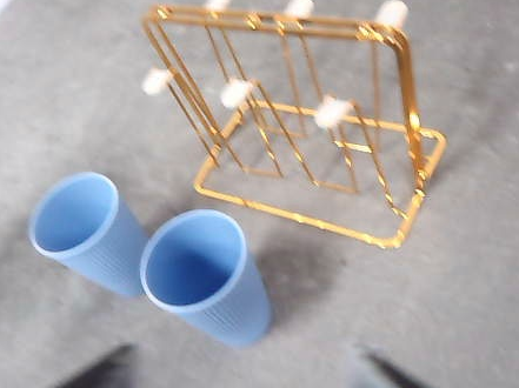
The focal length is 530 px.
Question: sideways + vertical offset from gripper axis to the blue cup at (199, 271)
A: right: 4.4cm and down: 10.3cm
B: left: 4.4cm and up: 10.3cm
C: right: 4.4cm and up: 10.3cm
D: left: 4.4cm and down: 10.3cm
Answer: D

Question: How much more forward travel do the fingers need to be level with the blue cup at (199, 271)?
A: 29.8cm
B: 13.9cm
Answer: A

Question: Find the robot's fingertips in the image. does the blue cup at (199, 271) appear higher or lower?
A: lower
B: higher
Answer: B

